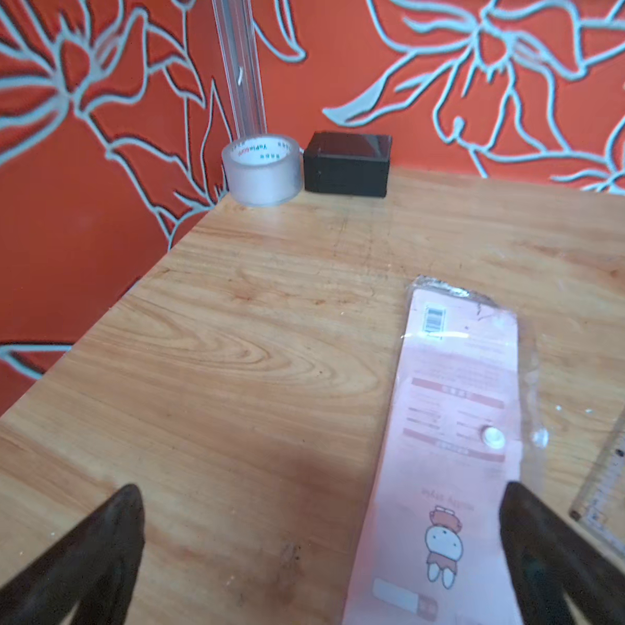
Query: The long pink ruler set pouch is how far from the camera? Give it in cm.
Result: 21.5 centimetres
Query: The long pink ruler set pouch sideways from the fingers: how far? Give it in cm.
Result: 8.2 centimetres to the right
